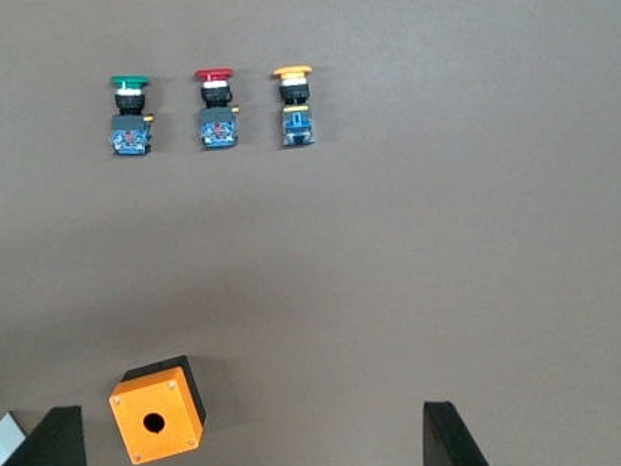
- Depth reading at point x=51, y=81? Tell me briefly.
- Around 578mm.
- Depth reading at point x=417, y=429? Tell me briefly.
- Around 667mm.
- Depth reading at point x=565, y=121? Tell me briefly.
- Around 605mm.
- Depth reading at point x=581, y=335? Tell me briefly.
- Around 652mm.
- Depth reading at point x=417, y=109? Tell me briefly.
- Around 597mm.
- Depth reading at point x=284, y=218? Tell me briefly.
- Around 615mm.
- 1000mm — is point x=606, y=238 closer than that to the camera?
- yes
